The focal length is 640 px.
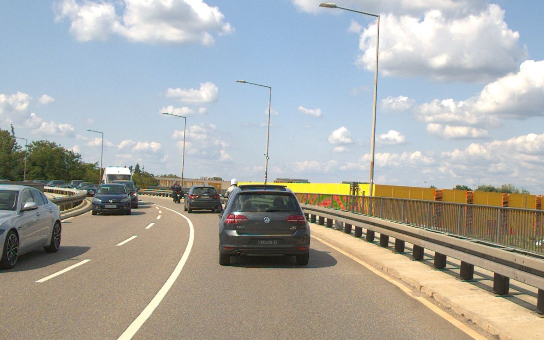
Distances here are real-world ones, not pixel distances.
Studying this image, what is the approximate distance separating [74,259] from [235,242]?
3.67m

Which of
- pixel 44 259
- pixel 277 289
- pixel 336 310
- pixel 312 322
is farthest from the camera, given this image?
pixel 44 259

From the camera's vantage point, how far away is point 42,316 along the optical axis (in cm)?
750

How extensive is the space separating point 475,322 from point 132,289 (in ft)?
15.9

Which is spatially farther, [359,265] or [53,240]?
[53,240]

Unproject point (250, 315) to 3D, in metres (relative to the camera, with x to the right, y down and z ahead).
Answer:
(-0.25, 1.62, 7.51)

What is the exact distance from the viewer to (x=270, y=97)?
48106mm

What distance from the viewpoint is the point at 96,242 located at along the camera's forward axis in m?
16.5

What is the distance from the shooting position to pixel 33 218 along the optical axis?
41.7ft

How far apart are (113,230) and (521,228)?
1242 centimetres

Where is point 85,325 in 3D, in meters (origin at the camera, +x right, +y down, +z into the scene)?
(-1.97, 1.57, 6.89)

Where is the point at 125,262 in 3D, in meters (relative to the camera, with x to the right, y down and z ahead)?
(-2.80, 1.70, 12.48)

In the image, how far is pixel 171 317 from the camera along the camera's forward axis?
24.0ft

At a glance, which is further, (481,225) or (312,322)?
(481,225)

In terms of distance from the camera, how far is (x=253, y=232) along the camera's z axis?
11.2m

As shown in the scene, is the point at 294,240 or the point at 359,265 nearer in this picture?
the point at 294,240

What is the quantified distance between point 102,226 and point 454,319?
1696 centimetres

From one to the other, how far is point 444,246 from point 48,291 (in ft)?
19.4

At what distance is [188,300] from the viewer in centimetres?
838

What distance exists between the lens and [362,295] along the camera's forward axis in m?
8.85

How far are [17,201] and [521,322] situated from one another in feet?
35.2

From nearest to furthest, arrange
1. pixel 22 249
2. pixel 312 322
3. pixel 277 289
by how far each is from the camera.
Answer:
pixel 312 322
pixel 277 289
pixel 22 249

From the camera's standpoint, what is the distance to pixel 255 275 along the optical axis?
35.3 ft
